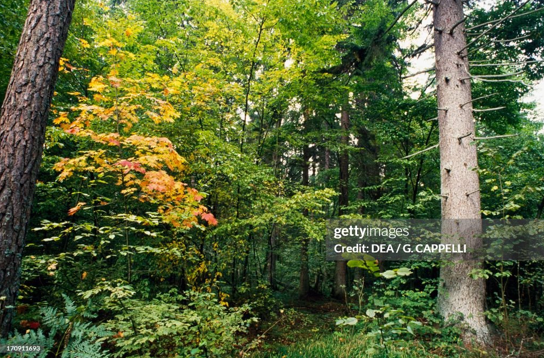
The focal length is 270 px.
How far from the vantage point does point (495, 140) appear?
881 cm

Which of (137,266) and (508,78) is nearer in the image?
(137,266)

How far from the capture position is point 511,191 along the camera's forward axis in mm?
6150

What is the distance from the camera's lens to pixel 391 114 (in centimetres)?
865

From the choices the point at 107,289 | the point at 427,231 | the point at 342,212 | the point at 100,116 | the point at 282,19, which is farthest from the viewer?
the point at 342,212

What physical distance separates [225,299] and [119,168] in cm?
384

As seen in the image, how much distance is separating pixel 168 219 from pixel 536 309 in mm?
7571

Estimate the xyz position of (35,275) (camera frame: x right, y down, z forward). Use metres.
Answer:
(-2.69, 1.10, 3.12)

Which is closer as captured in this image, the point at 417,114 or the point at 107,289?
the point at 107,289

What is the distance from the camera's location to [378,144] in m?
11.5

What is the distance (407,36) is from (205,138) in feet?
25.5

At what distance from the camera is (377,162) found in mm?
11664

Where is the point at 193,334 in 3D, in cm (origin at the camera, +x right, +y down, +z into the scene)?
(-94, 185, 327)

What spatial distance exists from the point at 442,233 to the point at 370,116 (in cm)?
583

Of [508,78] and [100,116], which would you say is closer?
[100,116]

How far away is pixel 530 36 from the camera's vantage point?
669 cm

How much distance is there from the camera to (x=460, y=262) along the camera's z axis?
185 inches

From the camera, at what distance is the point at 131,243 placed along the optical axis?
6.07 meters

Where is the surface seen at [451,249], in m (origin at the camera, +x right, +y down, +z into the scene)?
(3.28, 1.29, 5.01)

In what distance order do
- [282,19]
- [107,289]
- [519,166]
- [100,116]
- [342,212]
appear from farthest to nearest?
[342,212], [519,166], [282,19], [100,116], [107,289]

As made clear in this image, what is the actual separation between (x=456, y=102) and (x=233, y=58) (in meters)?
4.84

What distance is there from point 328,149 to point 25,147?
1101 centimetres

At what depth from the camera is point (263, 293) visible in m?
6.66
